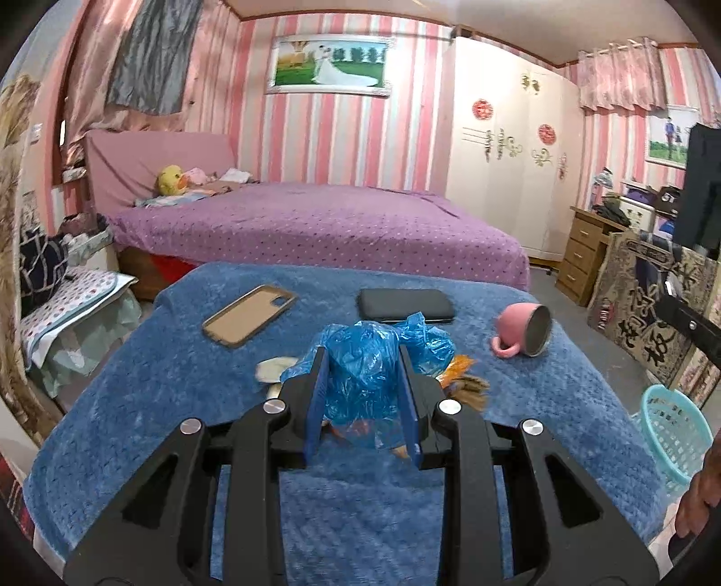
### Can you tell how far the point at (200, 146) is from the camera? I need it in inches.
79.0 inches from the camera.

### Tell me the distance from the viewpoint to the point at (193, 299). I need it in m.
Roughly 0.404 meters.

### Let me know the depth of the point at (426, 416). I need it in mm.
Maybe 72 millimeters.

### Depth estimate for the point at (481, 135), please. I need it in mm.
It's roughly 2041 millimeters from the lens.

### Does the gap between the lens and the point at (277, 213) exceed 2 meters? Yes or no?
no

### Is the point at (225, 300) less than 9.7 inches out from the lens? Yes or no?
no

